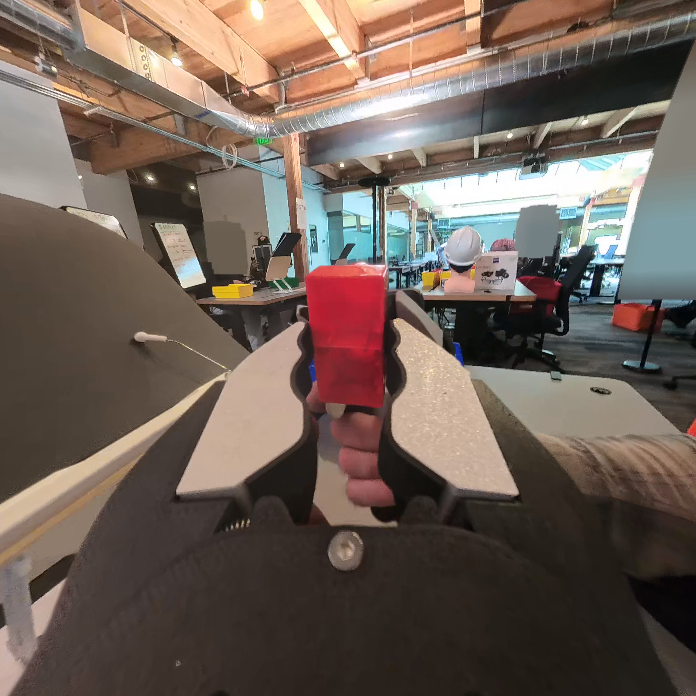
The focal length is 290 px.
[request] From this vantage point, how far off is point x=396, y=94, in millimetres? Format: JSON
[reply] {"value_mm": 3238}
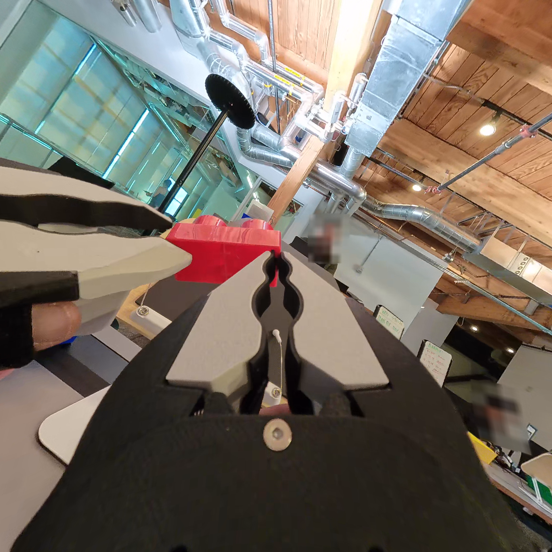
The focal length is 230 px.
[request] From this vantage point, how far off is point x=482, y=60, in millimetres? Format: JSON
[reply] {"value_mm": 1901}
